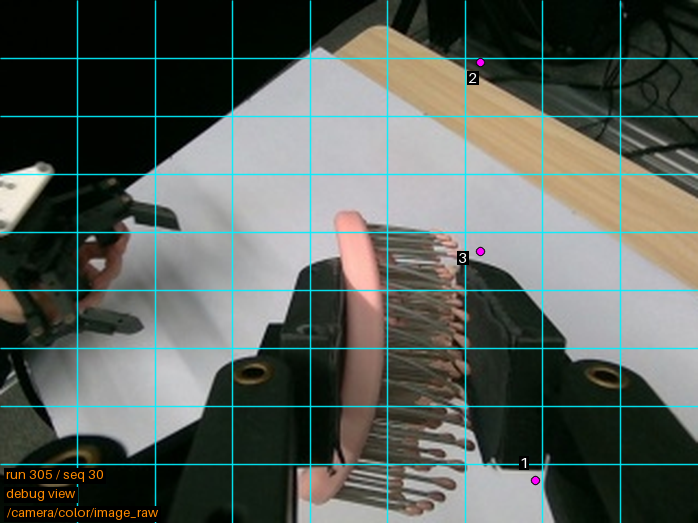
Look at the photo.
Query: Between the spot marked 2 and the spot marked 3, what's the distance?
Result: 126.4 cm
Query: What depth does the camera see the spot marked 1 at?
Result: 34.4 cm
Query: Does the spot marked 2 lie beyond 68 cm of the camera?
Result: Yes
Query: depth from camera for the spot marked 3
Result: 43.8 cm
